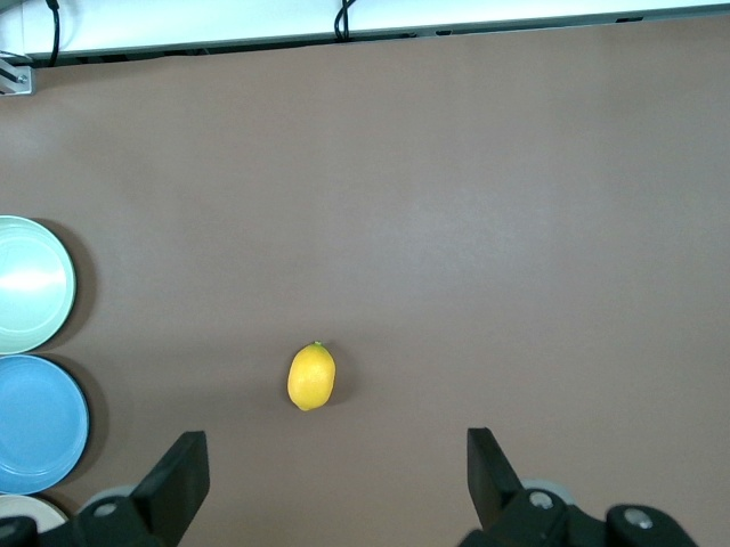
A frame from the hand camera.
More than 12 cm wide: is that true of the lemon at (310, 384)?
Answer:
No.
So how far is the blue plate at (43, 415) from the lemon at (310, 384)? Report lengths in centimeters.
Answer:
Approx. 41.0 cm.
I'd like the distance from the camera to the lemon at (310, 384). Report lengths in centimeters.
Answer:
Approx. 57.1 cm.
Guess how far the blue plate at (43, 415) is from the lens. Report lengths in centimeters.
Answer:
Approx. 63.9 cm.
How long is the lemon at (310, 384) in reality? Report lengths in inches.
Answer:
Approx. 3.5 in.
